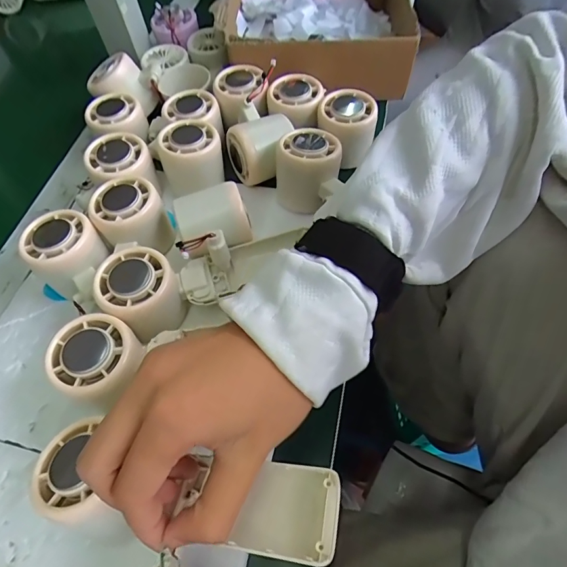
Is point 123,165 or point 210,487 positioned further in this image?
point 123,165

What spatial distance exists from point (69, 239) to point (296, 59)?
0.978 ft

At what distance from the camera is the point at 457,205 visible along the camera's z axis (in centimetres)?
22.6

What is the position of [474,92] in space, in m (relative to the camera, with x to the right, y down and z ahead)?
(0.102, -0.102, 0.217)

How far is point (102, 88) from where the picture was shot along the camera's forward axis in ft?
1.389

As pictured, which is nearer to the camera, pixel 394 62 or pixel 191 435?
pixel 191 435

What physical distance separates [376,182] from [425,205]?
2.8 centimetres

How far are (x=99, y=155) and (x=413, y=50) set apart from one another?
1.049 feet

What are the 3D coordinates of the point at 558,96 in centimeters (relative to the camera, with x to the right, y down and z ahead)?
(13.4, -9.1, 19.9)

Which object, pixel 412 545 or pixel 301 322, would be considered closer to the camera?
pixel 301 322

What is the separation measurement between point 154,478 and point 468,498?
0.338m

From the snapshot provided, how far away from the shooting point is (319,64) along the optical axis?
445 mm

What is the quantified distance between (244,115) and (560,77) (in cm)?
26.0

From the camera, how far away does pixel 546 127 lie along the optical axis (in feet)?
0.645

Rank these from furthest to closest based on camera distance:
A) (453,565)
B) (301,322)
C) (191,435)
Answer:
(453,565) > (301,322) > (191,435)

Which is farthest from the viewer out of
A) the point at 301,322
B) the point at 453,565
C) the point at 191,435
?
the point at 453,565

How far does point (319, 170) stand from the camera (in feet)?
1.112

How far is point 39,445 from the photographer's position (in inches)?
11.36

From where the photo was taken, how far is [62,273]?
31.0 centimetres

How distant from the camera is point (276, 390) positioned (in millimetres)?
193

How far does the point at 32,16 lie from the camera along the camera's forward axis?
24.72 inches

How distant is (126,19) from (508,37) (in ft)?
1.318

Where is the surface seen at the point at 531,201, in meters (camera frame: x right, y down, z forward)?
(0.131, -0.044, 0.216)
